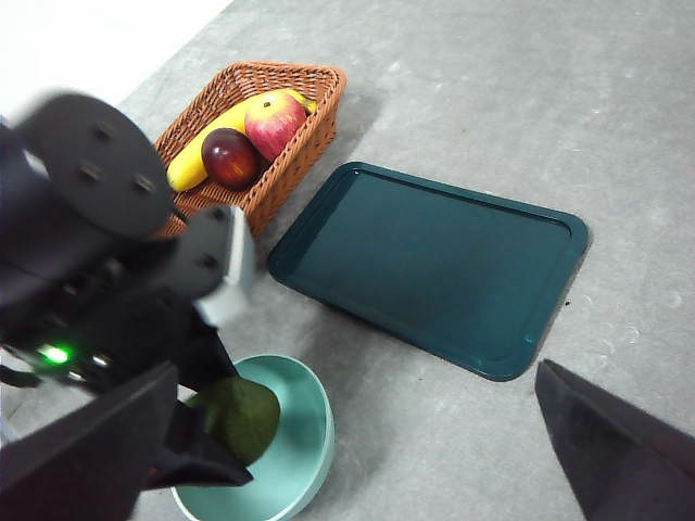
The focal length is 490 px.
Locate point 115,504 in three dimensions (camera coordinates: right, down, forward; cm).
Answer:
(-4.7, 4.8, 9.7)

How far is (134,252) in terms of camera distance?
0.727ft

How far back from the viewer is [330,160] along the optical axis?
1.852 ft

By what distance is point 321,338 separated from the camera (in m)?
0.430

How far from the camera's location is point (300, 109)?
53.2 centimetres

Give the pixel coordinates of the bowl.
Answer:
(310,435)

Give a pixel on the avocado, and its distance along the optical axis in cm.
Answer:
(241, 417), 26.7 cm

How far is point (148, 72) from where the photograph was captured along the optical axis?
32.41 inches

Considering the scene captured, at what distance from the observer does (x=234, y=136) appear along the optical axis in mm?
525

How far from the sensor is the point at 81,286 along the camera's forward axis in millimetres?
199

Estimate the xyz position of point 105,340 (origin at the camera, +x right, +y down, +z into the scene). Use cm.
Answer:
(-10.6, 3.4, 20.8)

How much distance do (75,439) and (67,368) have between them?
0.469 ft

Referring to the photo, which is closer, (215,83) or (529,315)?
(529,315)

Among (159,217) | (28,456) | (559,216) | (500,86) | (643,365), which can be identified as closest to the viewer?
(28,456)

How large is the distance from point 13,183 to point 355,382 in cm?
29.0

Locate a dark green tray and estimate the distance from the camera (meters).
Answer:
(434,262), 0.437 meters

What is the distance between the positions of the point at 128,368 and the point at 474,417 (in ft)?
0.788

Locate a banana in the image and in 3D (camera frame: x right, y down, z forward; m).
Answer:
(201, 152), at (-0.168, -0.116, 0.534)

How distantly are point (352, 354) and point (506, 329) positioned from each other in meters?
0.127

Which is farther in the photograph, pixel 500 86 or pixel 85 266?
pixel 500 86

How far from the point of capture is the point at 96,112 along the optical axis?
183 mm
